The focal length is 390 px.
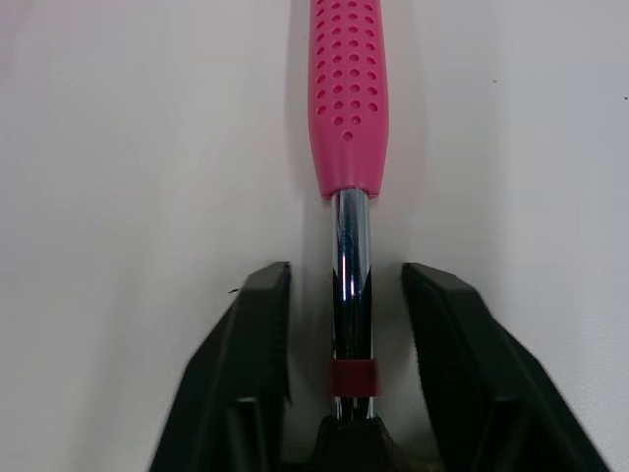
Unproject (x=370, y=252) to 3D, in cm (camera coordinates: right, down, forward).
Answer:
(1.3, 0.5, 9.4)

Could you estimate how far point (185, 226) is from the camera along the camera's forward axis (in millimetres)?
103

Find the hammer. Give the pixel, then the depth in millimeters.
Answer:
(348, 99), 99 millimeters

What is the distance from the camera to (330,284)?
0.322 ft

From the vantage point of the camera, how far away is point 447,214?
0.102 meters

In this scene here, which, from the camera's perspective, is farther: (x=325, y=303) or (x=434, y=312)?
(x=325, y=303)

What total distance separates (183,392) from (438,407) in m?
0.049

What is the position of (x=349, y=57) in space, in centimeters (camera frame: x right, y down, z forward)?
(0.9, -4.5, 10.2)

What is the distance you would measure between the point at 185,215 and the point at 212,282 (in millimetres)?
20

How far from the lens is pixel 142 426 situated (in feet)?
0.293

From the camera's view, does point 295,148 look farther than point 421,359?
Yes

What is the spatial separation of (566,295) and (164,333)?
0.101 m

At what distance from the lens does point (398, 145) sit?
0.107m

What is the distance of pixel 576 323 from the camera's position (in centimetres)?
9.5

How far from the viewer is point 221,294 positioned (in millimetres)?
98

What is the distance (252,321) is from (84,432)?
56mm

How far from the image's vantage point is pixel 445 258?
9.9 centimetres
